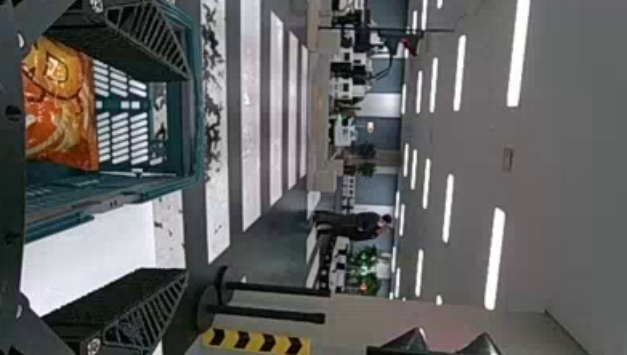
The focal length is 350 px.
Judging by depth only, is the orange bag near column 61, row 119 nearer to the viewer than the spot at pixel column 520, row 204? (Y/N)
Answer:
Y
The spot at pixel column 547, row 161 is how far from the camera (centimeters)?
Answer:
Approx. 298.5cm
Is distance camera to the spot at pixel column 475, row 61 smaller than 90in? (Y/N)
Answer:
N
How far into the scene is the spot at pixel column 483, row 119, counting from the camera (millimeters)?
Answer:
Approx. 4675mm
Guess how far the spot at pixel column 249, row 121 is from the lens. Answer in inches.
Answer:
Approx. 129.8in
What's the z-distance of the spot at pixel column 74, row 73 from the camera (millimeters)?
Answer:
Approx. 357mm
